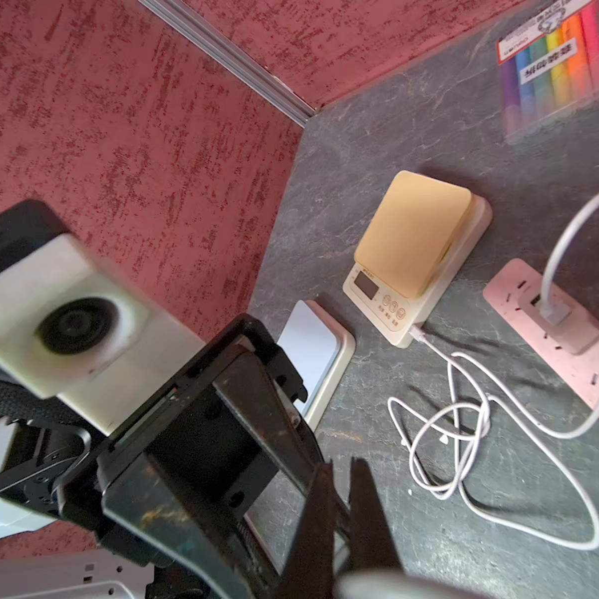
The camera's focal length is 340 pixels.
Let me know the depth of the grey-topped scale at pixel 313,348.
18.4 in

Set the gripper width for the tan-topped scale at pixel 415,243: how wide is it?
6.9 in

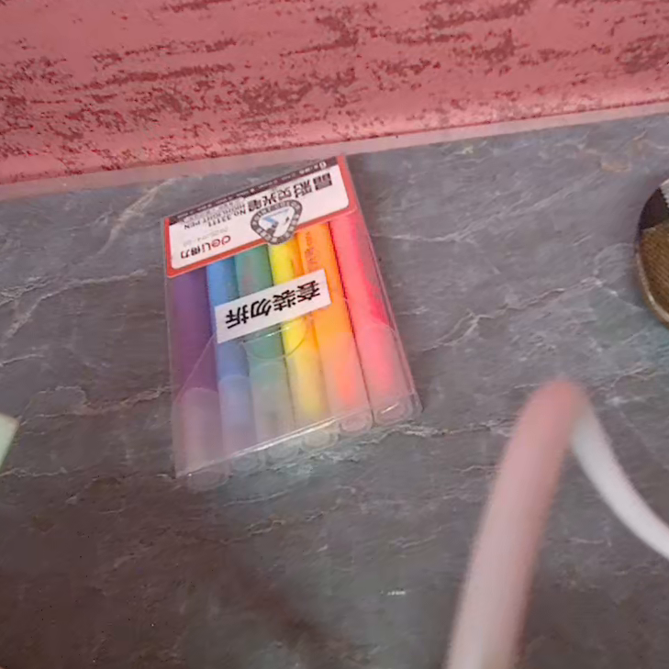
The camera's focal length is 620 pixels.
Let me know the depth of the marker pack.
10.2 in

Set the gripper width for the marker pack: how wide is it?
3.8 in

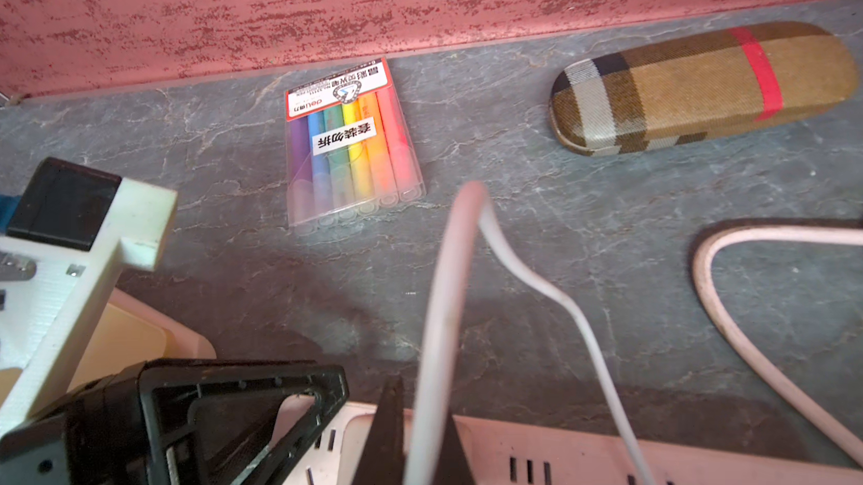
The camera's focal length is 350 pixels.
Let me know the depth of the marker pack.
10.4 in

